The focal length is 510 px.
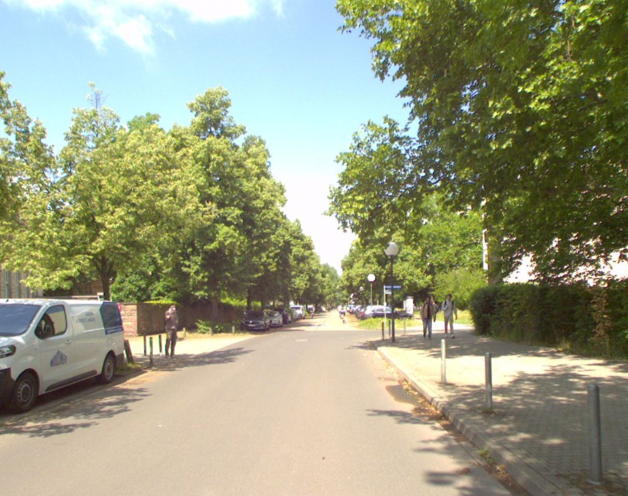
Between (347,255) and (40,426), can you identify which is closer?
(40,426)

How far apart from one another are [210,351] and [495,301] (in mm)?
11974

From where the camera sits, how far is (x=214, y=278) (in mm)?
30854

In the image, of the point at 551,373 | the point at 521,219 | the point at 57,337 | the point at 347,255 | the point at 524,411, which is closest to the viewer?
the point at 524,411

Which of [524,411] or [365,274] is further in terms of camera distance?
[365,274]

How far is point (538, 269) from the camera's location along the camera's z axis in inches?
902

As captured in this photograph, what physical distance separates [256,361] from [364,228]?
6.23 m

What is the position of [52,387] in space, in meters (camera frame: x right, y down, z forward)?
(-4.68, 2.45, 8.58)

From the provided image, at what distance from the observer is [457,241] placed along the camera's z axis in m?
70.8

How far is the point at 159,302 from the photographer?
3206cm

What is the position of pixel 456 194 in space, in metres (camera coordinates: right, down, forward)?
(4.75, -1.72, 17.61)

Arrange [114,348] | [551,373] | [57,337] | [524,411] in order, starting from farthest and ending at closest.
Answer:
[114,348] → [551,373] → [57,337] → [524,411]

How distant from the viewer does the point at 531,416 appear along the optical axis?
6269 mm

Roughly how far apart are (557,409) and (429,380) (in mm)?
3089

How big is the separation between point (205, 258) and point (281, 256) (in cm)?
1209

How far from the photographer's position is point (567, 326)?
55.3 ft

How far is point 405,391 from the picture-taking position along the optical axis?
9.12m

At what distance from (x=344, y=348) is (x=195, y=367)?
21.4 feet

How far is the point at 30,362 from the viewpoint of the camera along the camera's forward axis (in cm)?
810

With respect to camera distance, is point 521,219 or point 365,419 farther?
point 521,219

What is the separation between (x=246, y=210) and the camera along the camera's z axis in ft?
111

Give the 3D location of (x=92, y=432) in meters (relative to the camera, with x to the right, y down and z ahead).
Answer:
(-2.91, 2.39, 6.27)

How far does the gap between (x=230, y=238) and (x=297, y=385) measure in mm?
19180
